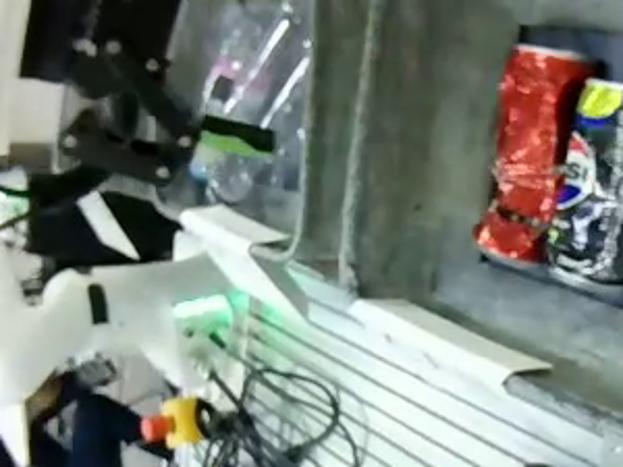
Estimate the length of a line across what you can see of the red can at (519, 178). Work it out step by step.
True span ≈ 12.9 cm
Opposite edges: (499, 257), (554, 50)
Span in the image = sqrt((554 - 499)^2 + (257 - 50)^2) = 214 px
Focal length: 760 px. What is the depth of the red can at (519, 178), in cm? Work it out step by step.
Depth = focal length * true span / span in the image = 760 * 12.9 / 214 = 45.8 cm
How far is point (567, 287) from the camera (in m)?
0.467
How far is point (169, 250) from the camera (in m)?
1.027
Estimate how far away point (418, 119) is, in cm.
48.5
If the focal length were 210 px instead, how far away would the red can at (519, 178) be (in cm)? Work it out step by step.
Depth = focal length * true span / span in the image = 210 * 12.9 / 214 = 12.7 cm
